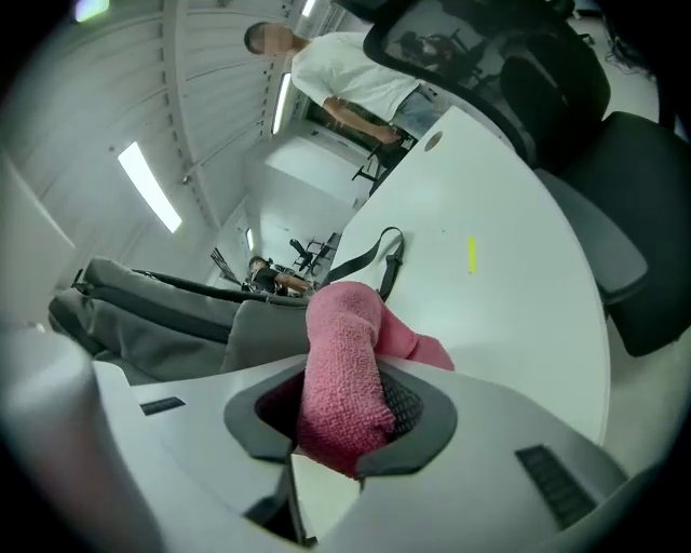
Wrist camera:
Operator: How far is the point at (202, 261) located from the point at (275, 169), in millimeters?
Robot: Around 2401 millimeters.
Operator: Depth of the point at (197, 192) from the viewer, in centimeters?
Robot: Around 195.6 centimeters.
